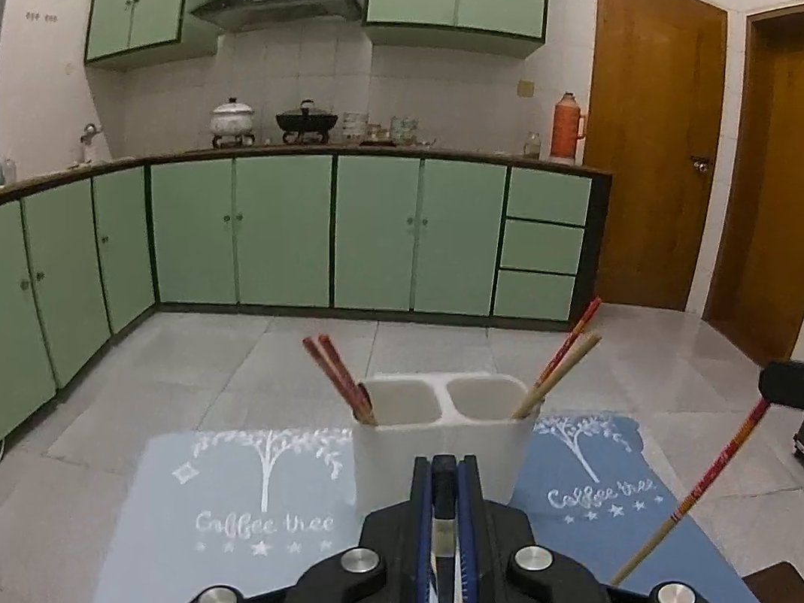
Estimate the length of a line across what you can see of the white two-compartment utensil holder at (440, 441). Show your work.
Actual size ≈ 14.1 cm
Opposite edges: (353, 445), (529, 438)
Apparent size = √((529 - 353)² + (445 - 438)²) = 176 px
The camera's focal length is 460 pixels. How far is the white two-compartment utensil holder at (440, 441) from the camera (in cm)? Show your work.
Distance = focal length × actual size / apparent size = 460 × 14.1 / 176 = 36.9 cm
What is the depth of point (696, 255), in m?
2.577
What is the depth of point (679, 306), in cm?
273.5
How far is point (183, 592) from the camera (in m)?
0.289
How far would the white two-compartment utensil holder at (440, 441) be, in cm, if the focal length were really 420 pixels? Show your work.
Distance = focal length × actual size / apparent size = 420 × 14.1 / 176 = 33.6 cm
